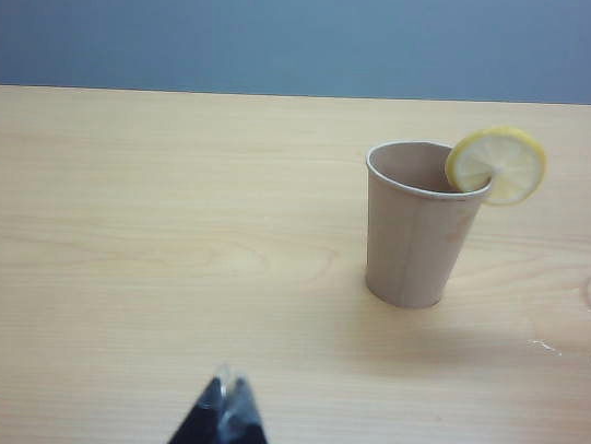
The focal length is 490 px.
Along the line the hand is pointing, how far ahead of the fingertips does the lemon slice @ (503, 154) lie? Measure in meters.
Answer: approx. 0.202 m
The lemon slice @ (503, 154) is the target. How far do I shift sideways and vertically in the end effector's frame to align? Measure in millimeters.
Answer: right: 140 mm and down: 38 mm
